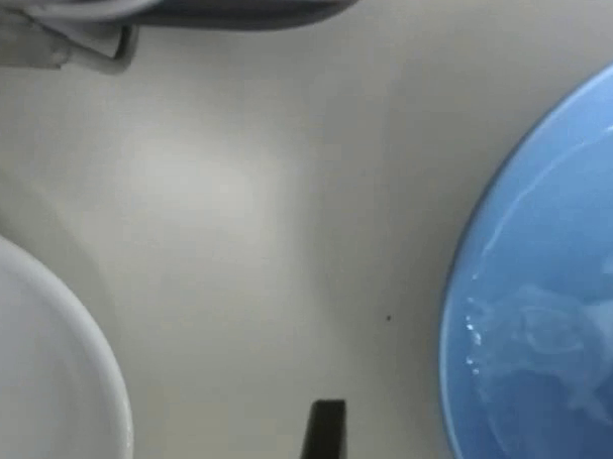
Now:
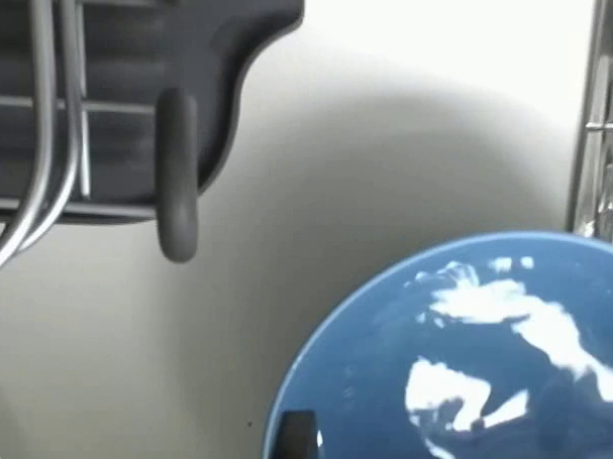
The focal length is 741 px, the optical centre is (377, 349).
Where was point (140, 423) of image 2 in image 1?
[265, 321]
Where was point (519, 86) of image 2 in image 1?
out of view
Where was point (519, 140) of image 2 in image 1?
out of view
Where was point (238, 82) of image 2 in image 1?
out of view
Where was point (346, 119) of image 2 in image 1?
out of view
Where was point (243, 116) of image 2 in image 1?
out of view
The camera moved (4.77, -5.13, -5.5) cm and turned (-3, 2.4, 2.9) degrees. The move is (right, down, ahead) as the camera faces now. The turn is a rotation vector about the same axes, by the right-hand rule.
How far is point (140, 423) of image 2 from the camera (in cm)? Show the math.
In image 1: (265, 321)
Lens distortion: small
With the camera's turn undone = (265, 321) rotated by (3, -2.4, -2.9) degrees = (230, 288)
Shift in y = 288 - 423 = -135 px
Pixels from centre = 288 - 349 = -61 px
Depth = (focal length * move down - pixels from centre * move ahead) / shift = (741 * (-5.13) - (-61) * (-5.5)) / (-135) = (-3801.33 - 335.5) / (-135) = -4136.83 / (-135) = 30.6 cm
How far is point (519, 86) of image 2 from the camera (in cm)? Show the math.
In image 1: out of view, so can't triangulate
Depth by eye ~ 27.8 cm
